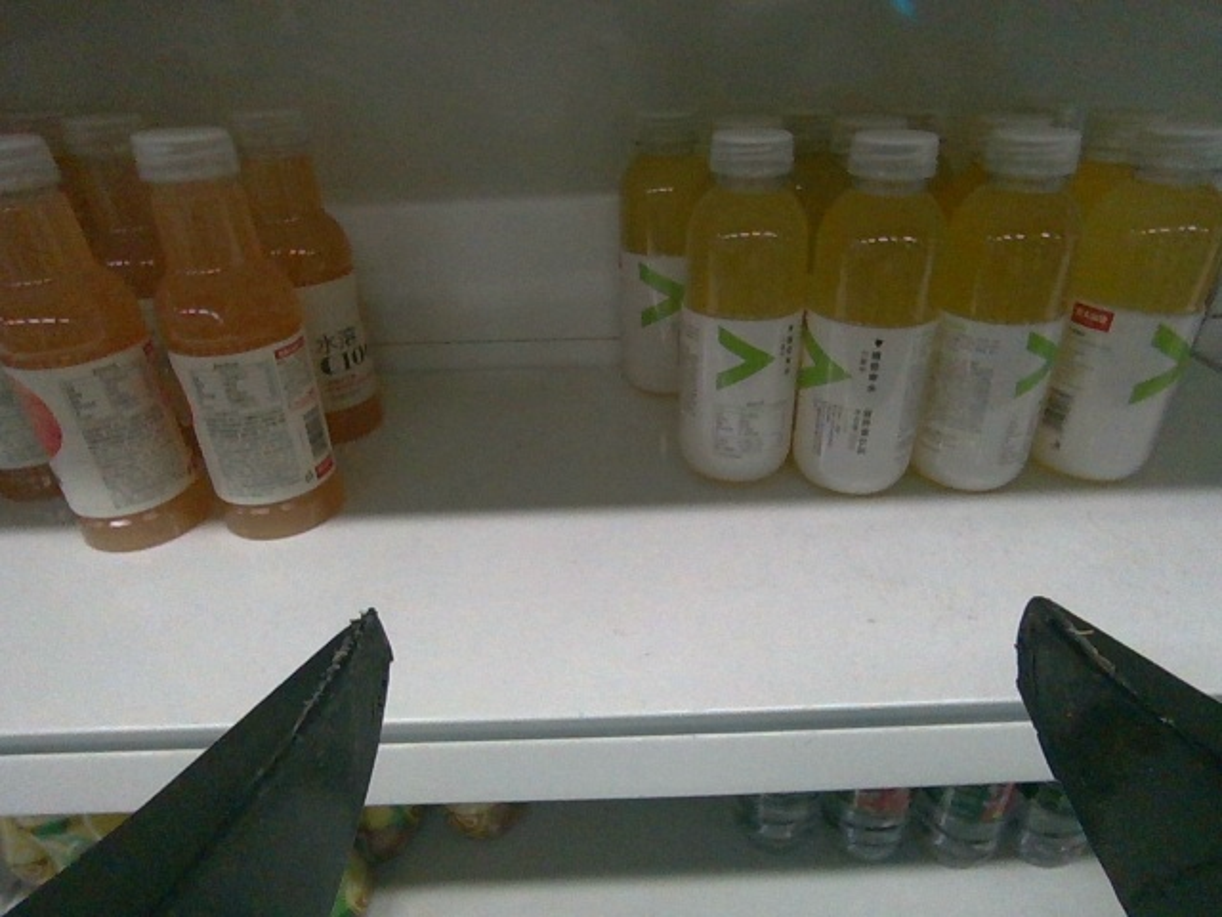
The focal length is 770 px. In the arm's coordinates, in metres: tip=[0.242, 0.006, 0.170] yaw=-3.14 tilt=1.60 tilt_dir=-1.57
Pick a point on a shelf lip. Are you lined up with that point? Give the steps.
Shelf lip: at (669, 755)
Spot straight below the gripper: below the picture
Offset right in the picture ≈ 0.005 m
Offset up in the picture ≈ 0.138 m
Picture right, in the arm's axes = (cos(yaw), sin(yaw)) = (cos(-3.14), sin(-3.14)) = (-1.000, -0.002)
Picture up, in the arm's axes = (-sin(yaw), cos(yaw)) = (0.002, -1.000)
Move = offset right × picture right + offset up × picture up = 0.005 × (-1.000, -0.002) + 0.138 × (0.002, -1.000) = (-0.005, -0.138) m
New position = tip + move = (0.242, 0.006) + (-0.005, -0.138) = (0.237, -0.132) m
Length of the move = √((-0.005)² + (-0.138)²) = 0.138 m
Lined up (within 0.02 m)? 0.138 ≥ 0.02, so no
